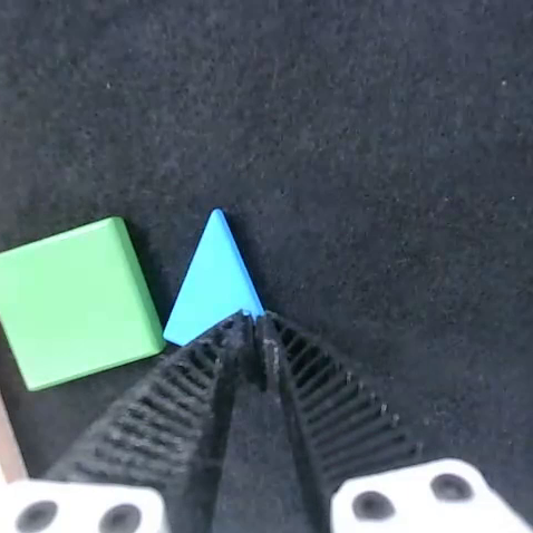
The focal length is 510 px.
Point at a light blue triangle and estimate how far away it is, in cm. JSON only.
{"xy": [216, 289], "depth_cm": 12.7}
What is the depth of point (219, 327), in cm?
11.8
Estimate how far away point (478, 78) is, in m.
0.12
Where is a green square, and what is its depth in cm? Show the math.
Pixel: (70, 296)
Endpoints: (3, 327), (144, 281)
Span in the image = sqrt((144 - 3)^2 + (327 - 281)^2) = 148 px
True span: about 3.7 cm
Distance = focal length * true span / span in the image = 510 * 3.7 / 148 = 12.8 cm
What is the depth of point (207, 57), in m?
0.13
